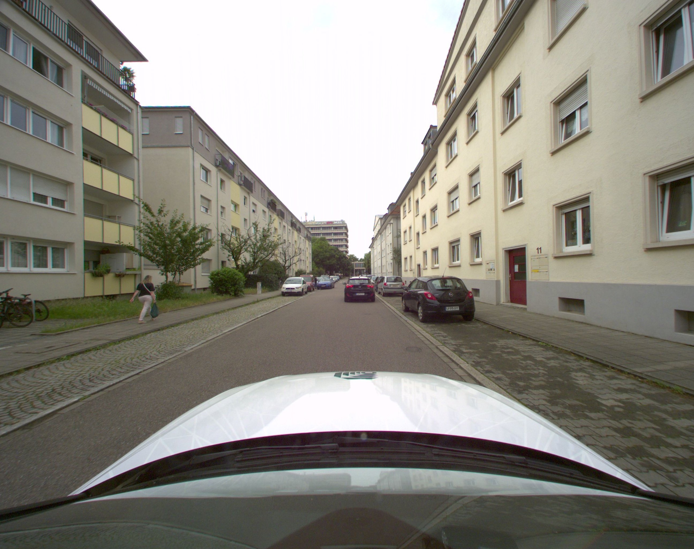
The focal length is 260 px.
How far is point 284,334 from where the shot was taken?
274 inches

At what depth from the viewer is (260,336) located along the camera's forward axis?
697 cm

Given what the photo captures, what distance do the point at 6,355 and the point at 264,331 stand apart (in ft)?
16.7

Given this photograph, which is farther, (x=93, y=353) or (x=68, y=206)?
(x=68, y=206)

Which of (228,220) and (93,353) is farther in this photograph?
(228,220)

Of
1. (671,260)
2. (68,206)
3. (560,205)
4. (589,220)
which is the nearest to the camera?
(671,260)

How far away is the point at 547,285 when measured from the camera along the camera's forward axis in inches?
313

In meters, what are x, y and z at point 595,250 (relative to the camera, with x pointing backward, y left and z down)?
(-6.45, -6.07, -0.56)

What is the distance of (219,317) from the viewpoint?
10.5m

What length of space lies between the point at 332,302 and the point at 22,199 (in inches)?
546

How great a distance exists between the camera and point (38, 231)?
427 inches

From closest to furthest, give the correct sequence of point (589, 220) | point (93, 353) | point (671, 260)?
1. point (671, 260)
2. point (93, 353)
3. point (589, 220)

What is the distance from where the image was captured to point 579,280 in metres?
6.96

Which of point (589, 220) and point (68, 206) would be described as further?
point (68, 206)

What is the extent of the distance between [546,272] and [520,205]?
111 inches

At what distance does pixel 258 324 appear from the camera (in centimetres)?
876

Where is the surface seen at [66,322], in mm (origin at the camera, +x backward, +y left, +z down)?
(-8654, 9502, 1632)

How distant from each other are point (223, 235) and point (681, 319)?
29.8 meters

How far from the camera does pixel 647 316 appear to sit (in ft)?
17.3

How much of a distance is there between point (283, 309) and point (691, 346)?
12.5m

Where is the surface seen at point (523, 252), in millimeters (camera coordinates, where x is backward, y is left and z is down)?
(-9674, -6400, -737)

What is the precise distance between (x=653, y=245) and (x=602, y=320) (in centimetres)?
197

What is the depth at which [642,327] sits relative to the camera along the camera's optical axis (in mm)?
5352
